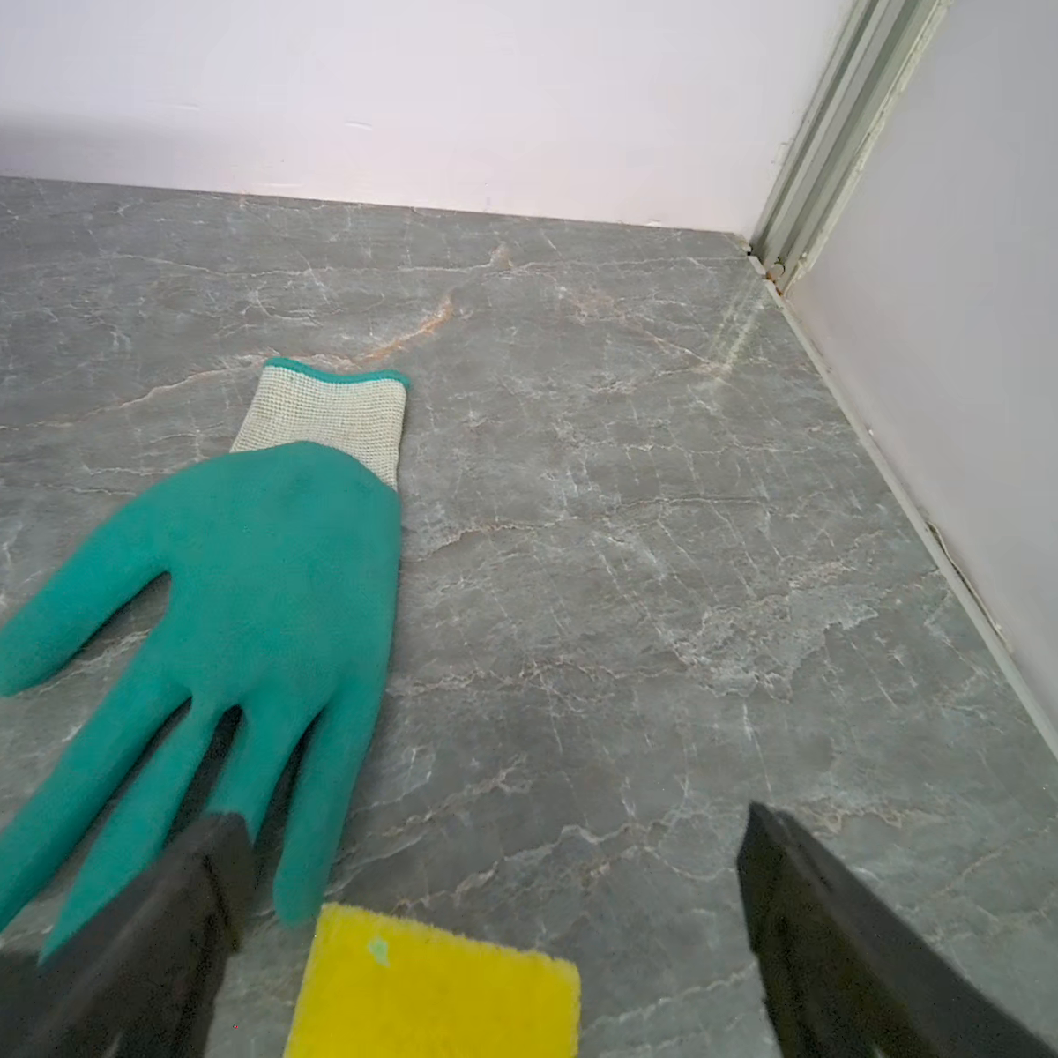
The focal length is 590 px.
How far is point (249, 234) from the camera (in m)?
0.362
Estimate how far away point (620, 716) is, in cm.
21.0
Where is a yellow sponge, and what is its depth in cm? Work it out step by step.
Location: (435, 984)
Edge pixels: (303, 980), (580, 980)
Apparent span = 580 - 303 = 277 px
True span ≈ 6.9 cm
Distance = focal length * true span / apparent span = 590 * 6.9 / 277 = 14.7 cm
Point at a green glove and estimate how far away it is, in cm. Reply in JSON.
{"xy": [261, 622], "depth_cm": 19.0}
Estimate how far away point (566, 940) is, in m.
0.170
